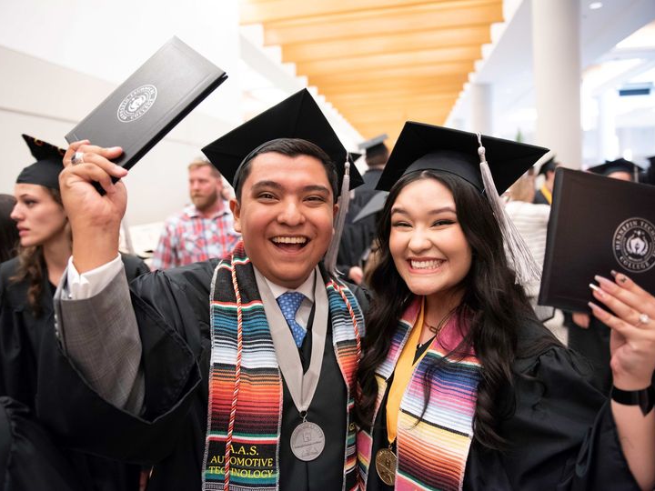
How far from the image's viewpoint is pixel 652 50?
7.44 meters

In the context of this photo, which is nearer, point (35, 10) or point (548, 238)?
point (548, 238)

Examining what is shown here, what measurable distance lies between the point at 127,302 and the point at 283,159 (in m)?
0.69

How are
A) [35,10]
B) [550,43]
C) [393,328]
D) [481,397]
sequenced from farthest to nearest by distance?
[550,43] → [35,10] → [393,328] → [481,397]

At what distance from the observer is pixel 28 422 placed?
1.00m

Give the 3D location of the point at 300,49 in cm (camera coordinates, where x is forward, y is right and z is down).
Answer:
(937, -54, -390)

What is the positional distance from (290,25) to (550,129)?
461 cm

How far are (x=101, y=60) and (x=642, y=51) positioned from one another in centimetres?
806

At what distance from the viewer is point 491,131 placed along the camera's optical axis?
39.2 feet

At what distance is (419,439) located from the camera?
1455mm

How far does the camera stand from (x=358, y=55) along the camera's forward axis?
951cm

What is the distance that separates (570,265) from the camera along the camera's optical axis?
1186 mm

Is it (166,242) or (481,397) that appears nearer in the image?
(481,397)

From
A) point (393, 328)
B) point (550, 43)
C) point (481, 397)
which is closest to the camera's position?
point (481, 397)

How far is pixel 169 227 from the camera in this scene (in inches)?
171

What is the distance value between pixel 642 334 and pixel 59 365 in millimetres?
1357

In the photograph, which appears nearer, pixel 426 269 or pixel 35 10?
pixel 426 269

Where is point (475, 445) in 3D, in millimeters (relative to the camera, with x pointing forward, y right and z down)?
(1415, 439, 594)

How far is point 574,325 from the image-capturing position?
334 centimetres

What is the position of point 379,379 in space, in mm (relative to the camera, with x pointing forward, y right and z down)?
(1608, 177, 456)

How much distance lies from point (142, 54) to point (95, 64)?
2.71 ft

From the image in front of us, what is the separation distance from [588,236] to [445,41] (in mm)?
8900

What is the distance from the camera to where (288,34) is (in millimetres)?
8336
